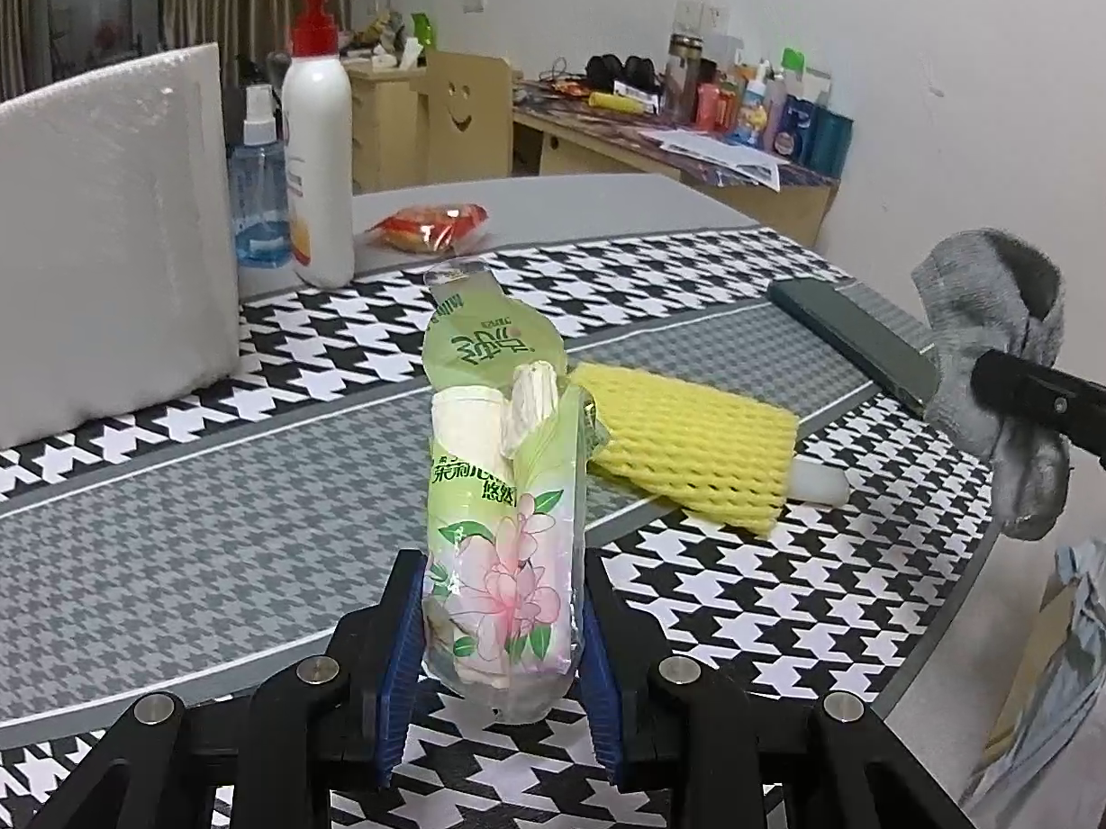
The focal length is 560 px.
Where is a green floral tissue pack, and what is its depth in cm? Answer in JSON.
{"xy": [514, 430], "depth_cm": 11.9}
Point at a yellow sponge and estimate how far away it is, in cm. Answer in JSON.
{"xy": [699, 446], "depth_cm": 21.6}
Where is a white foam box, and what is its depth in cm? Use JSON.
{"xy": [49, 247], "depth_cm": 15.9}
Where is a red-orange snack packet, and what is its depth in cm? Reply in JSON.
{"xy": [419, 227], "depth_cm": 36.7}
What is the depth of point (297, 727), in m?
0.064
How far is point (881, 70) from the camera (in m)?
0.748
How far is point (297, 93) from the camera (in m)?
0.250
